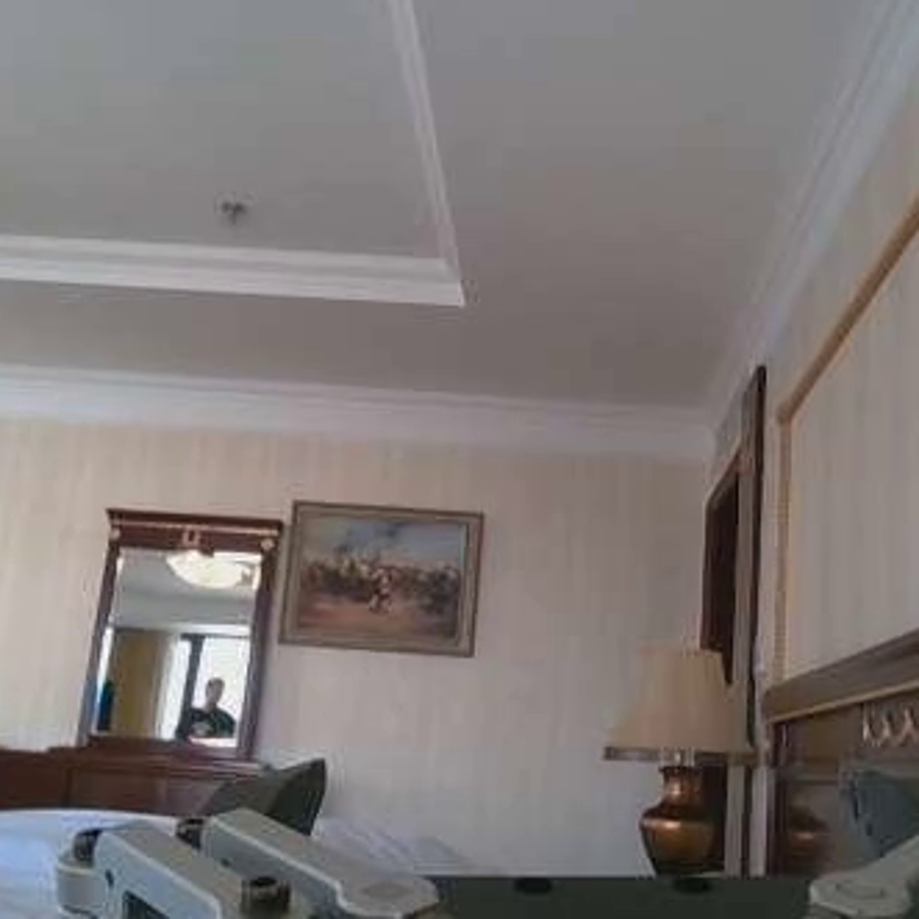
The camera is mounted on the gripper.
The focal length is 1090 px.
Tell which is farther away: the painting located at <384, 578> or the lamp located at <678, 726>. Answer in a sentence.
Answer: Out of the painting located at <384, 578> and the lamp located at <678, 726>, the one further from the camera is the painting.
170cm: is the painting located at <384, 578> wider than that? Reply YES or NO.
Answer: NO
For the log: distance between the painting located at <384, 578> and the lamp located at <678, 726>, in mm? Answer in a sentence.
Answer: The lamp located at <678, 726> lies at a distance from the painting located at <384, 578> of about 1863mm.
